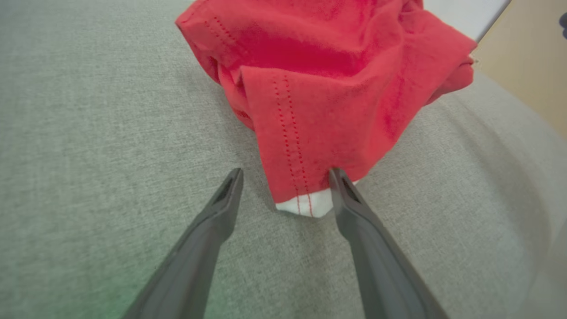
Question: Compared with pixel column 70, row 287, is pixel column 141, row 17 closer to the camera? Return a boolean.
Answer: False

Question: Estimate how far from the lens pixel column 283, row 271 is.
Answer: 9.4 centimeters.

Question: How far is pixel column 283, row 271 to pixel column 151, row 168?
Answer: 7.8 centimeters.

